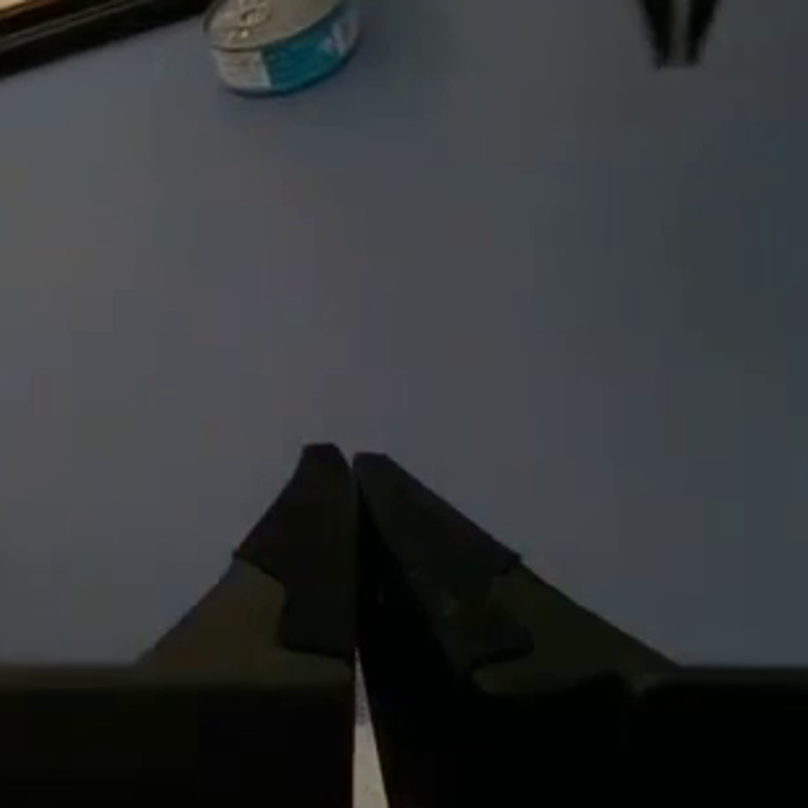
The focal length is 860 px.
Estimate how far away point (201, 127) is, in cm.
47.6
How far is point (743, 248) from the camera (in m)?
0.31
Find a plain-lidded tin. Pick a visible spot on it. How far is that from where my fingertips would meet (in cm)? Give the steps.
Where the fingertips would meet: at (366, 498), depth ≈ 11.0 cm
Plain-lidded tin: at (285, 22), depth ≈ 45.9 cm
Ahead = object depth - fingertip depth = 45.9 - 11.0 = 34.9 cm
Right of the fingertips ≈ -1.1 cm
Down from the fingertips ≈ -19.6 cm
Total distance = √(ahead² + right² + down²) = √(34.9² + (-1.1)² + (-19.6)²) = 40.0 cm
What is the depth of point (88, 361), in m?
0.38
